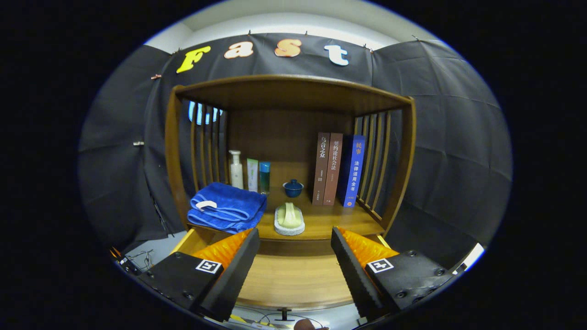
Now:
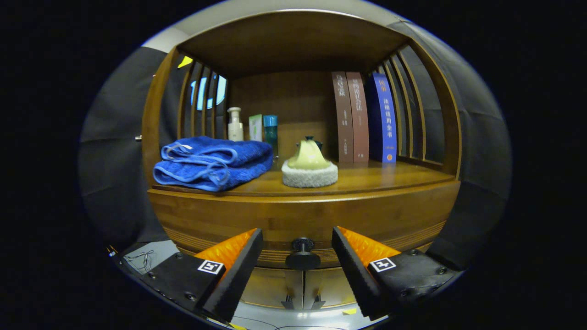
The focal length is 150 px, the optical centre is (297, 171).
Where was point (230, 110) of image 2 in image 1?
[232, 153]
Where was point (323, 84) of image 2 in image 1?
[311, 128]
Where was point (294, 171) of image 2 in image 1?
[281, 228]
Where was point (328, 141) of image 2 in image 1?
[308, 182]
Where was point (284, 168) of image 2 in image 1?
[275, 224]
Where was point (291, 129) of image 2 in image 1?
[280, 166]
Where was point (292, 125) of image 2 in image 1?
[281, 163]
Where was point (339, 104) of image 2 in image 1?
[318, 164]
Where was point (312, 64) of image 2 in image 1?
[305, 109]
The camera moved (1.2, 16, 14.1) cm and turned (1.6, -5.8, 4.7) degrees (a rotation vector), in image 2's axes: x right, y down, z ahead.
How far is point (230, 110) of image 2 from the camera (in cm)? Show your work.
Same point in image 1: (232, 153)
Lens distortion: too large to triangulate
Depth by eye ≈ 36.7 cm
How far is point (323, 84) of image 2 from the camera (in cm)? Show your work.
Same point in image 1: (311, 128)
Lens distortion: too large to triangulate
Depth by eye ≈ 44.5 cm
